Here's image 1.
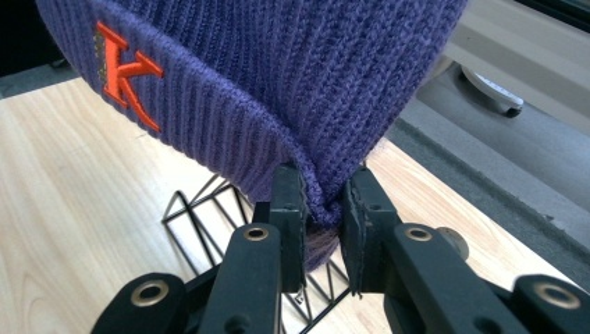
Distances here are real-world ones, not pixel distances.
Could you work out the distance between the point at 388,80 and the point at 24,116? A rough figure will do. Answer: 53cm
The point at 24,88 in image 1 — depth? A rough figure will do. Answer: 138cm
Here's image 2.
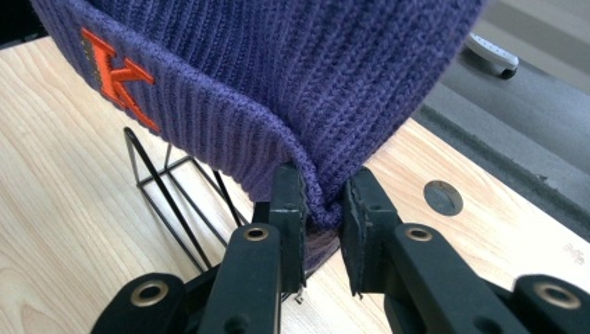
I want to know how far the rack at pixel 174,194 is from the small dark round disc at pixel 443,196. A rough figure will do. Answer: 32cm
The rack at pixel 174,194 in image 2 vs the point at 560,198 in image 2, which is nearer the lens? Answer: the rack at pixel 174,194 in image 2
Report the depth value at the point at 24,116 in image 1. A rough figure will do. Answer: 42cm
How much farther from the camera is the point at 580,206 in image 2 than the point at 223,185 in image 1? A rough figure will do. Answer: 75cm
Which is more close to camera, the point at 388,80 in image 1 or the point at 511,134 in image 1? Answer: the point at 388,80 in image 1
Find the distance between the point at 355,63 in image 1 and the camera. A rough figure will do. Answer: 7cm
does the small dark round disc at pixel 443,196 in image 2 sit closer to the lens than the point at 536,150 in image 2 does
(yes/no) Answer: yes
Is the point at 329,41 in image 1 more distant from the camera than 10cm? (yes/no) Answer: no
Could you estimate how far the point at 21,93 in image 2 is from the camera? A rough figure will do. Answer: 38cm
